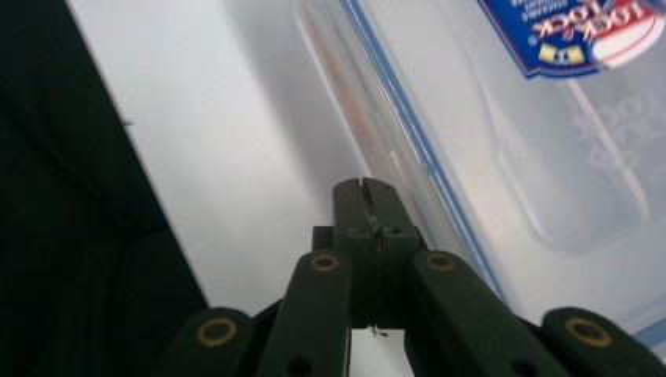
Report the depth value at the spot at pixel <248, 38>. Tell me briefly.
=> The distance between the lens and the spot at pixel <248, 38> is 17.3cm.
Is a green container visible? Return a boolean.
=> False
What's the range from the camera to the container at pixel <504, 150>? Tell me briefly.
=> The container at pixel <504, 150> is at a depth of 16.6cm.
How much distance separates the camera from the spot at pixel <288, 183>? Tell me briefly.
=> From the viewpoint of this photo, the spot at pixel <288, 183> is 16.0cm away.
